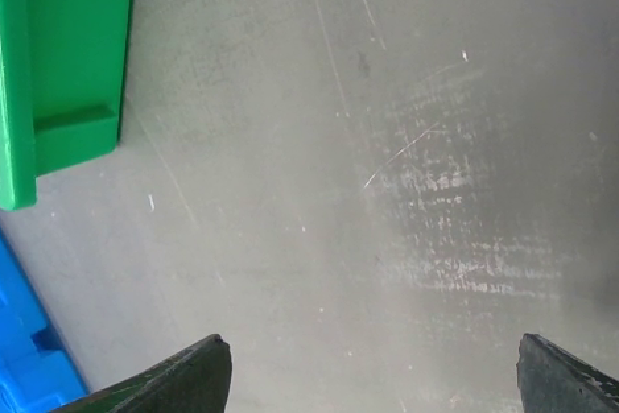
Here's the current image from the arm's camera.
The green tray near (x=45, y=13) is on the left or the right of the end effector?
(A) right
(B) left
(B)

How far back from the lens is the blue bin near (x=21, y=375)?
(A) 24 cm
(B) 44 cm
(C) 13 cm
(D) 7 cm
(B)

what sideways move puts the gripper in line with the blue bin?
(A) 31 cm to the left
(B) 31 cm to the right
(A)

